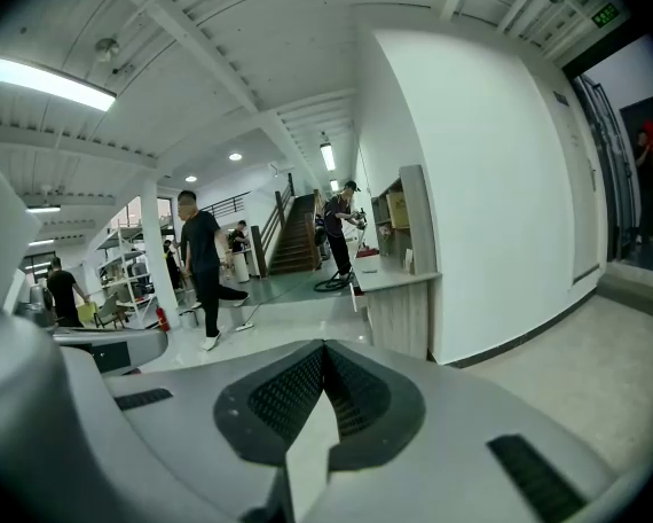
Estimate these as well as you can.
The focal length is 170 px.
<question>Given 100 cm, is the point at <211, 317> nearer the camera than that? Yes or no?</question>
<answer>No.</answer>
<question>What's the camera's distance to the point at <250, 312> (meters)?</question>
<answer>Maybe 2.25 m.</answer>
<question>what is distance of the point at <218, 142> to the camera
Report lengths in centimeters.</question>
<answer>It's about 193 cm away.</answer>
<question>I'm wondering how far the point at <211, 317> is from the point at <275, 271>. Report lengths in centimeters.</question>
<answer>About 237 cm, straight-line.</answer>
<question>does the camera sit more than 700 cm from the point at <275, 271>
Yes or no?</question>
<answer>No.</answer>
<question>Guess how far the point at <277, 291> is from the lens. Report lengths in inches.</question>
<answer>Maybe 107 in.</answer>
